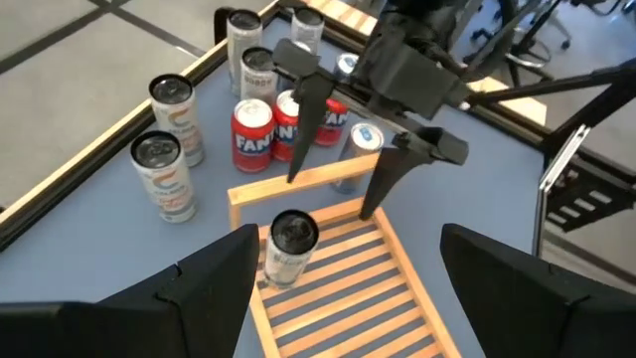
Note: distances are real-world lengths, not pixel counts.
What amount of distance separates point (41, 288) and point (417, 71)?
19.78 inches

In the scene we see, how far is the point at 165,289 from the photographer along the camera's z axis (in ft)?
0.204

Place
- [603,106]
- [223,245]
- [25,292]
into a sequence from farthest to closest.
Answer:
[603,106]
[25,292]
[223,245]

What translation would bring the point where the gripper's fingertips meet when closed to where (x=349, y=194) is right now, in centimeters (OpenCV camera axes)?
(4.1, 0.4, 47.1)

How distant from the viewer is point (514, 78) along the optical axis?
2229 mm

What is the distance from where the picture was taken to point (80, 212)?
462mm

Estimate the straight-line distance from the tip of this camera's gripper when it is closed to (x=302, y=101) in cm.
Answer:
16.5

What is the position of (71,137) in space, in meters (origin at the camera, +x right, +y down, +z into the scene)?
(-1.055, -0.186, 1.341)

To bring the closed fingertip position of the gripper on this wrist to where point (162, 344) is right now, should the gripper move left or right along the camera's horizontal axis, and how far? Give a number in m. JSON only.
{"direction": "left", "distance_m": 0.037}

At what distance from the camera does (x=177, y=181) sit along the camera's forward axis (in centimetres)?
39.8

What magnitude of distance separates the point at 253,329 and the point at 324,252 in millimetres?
154

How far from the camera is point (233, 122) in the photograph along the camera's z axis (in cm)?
47.5

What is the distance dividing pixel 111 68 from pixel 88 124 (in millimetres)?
371

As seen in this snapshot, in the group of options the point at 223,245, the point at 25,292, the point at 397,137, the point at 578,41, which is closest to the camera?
the point at 223,245

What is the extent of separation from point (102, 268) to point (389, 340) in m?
0.410

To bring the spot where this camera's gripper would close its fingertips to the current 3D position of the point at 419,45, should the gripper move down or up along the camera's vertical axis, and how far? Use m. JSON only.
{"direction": "up", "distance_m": 0.125}

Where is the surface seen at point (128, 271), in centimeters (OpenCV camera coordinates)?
(-26.2, 12.3, 43.4)

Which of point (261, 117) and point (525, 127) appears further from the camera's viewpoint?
point (525, 127)

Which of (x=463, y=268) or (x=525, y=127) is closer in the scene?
(x=463, y=268)

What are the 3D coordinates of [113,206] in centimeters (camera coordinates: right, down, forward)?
(-31.0, 3.7, 47.7)

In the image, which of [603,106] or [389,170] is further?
[603,106]

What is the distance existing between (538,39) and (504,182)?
2.737 m

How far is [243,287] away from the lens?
0.091 meters

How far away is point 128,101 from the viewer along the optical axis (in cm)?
150.2

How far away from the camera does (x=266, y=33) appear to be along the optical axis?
77.1 cm

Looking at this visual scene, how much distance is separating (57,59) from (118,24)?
38.5 centimetres

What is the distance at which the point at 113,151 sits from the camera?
0.517 m
